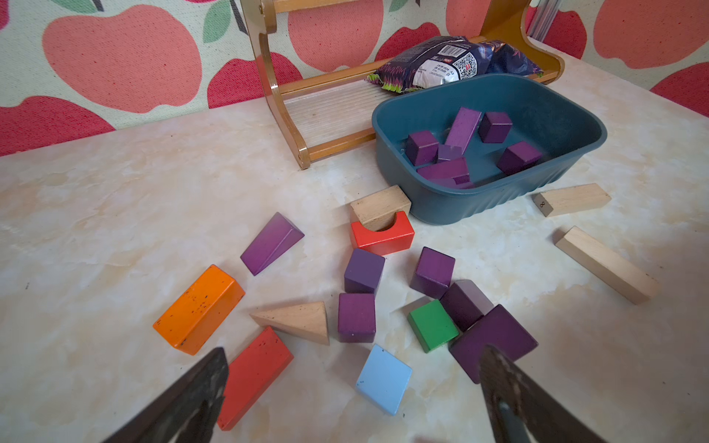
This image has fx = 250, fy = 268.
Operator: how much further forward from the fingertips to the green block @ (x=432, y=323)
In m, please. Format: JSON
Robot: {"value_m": 0.083}
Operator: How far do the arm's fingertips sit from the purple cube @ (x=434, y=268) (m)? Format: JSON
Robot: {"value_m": 0.144}
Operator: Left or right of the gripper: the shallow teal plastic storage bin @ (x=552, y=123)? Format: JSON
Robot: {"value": "right"}
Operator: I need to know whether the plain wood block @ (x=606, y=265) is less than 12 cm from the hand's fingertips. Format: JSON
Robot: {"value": false}
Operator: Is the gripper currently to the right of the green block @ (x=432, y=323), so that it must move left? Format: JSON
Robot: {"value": false}
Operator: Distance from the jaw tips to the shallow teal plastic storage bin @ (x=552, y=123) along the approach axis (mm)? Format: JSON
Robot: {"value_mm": 268}
